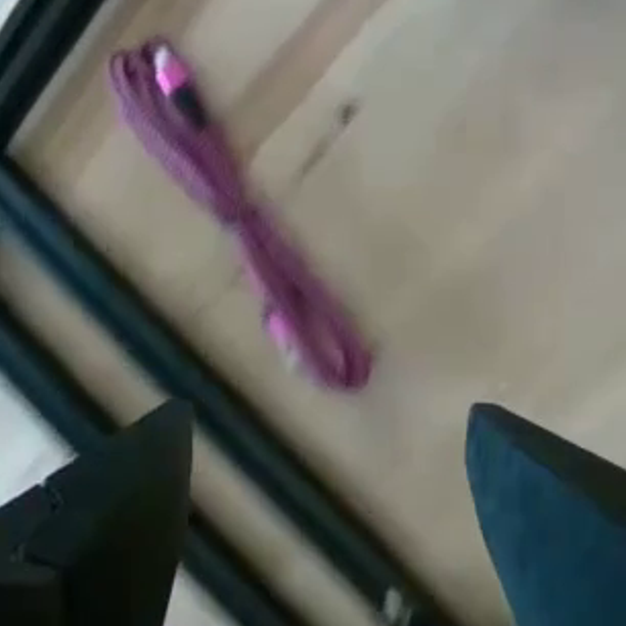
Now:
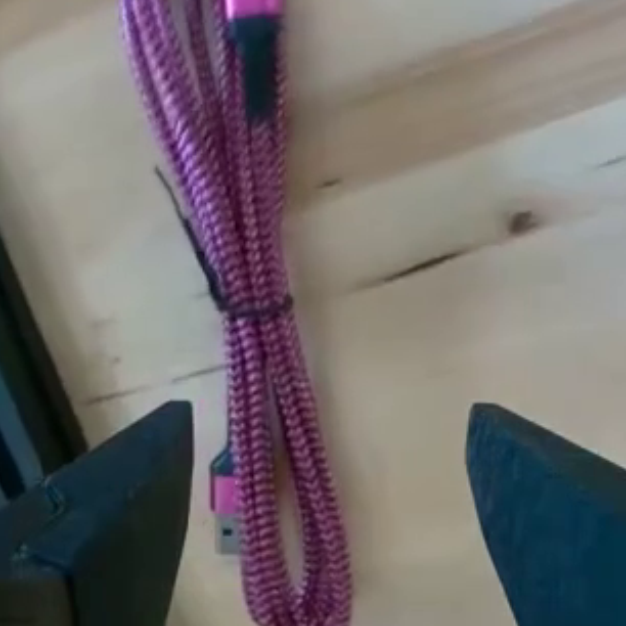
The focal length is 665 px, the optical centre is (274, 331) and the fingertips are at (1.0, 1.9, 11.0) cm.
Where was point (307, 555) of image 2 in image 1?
[337, 341]
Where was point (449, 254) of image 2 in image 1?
[325, 146]
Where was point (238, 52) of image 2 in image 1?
[180, 106]
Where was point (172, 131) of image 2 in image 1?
[167, 158]
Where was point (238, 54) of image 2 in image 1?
[180, 107]
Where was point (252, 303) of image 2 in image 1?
[242, 216]
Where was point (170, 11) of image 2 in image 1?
[146, 107]
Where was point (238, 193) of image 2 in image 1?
[209, 170]
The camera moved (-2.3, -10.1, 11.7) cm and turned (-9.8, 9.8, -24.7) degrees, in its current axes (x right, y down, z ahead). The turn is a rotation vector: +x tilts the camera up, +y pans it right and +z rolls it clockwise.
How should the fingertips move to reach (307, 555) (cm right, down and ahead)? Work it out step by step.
Same point in image 1: (337, 341)
Lens distortion: small
Corrected for the turn = (337, 341) rotated by (9.8, -9.8, 24.7) degrees = (241, 231)
Parallax in y = 231 - 555 = -324 px
Pixels from centre = 231 - 331 = -100 px
Depth = (focal length * move down - pixels from centre * move ahead) / parallax = (665 * (-10.1) - (-100) * 11.7) / (-324) = (-6716.5 - (-1170)) / (-324) = -5546.5 / (-324) = 17.1 cm
Right of the camera = (x - centre x) * depth / focal length = (307 - 274) * 17.1 / 665 = 0.8 cm
Down from the camera = (y - centre y) * depth / focal length = (555 - 331) * 17.1 / 665 = 5.8 cm
Offset = (right, down, depth) - fingertips = (0.8, 5.8, 17.1) - (1.0, 1.9, 11.0) = (-0.2, 3.9, 6.1) cm
Between the fingers? no
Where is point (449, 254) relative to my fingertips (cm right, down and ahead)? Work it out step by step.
Same point in image 1: (325, 146)
Lens distortion: small
Corrected for the turn = (325, 146) rotated by (9.8, -9.8, 24.7) degrees = (316, 38)
Parallax in y = 38 - 254 = -216 px
Pixels from centre = 38 - 331 = -293 px
Depth = (focal length * move down - pixels from centre * move ahead) / parallax = (665 * (-10.1) - (-293) * 11.7) / (-216) = (-6716.5 - (-3428.1)) / (-216) = -3288.4 / (-216) = 15.2 cm
Right of the camera = (x - centre x) * depth / focal length = (449 - 274) * 15.2 / 665 = 4.0 cm
Down from the camera = (y - centre y) * depth / focal length = (254 - 331) * 15.2 / 665 = -1.8 cm
Offset = (right, down, depth) - fingertips = (4.0, -1.8, 15.2) - (1.0, 1.9, 11.0) = (3.0, -3.7, 4.2) cm
Between the fingers? no
